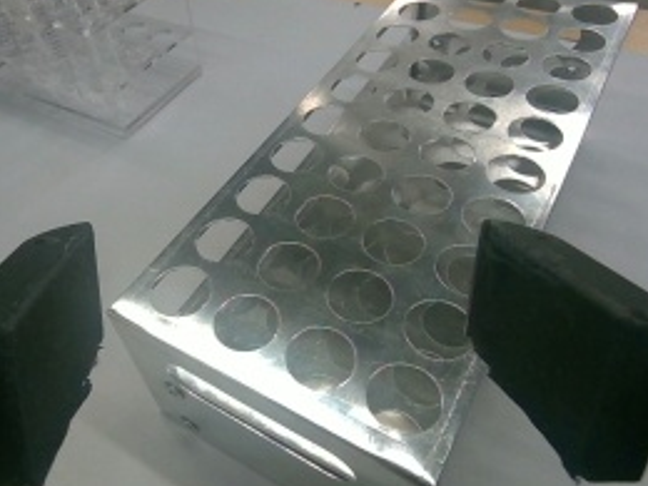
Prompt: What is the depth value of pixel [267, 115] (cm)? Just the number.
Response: 33.9

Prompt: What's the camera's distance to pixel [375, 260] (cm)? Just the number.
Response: 16.8

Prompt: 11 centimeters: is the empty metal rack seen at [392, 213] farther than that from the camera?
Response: Yes.

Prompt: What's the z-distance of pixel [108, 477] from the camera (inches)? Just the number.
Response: 7.5

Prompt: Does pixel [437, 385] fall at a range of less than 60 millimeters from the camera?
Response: No.

